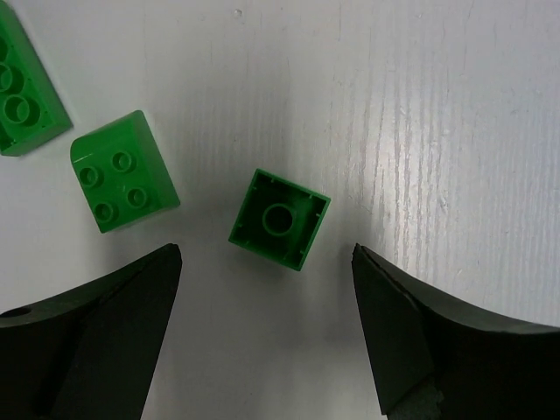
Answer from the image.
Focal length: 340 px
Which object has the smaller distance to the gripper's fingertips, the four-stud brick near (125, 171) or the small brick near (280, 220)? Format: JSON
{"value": "small brick"}

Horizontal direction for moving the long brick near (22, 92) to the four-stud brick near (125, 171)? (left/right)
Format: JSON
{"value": "right"}

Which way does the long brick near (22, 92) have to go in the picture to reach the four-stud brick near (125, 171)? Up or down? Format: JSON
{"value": "down"}

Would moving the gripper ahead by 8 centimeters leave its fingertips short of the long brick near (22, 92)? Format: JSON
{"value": false}

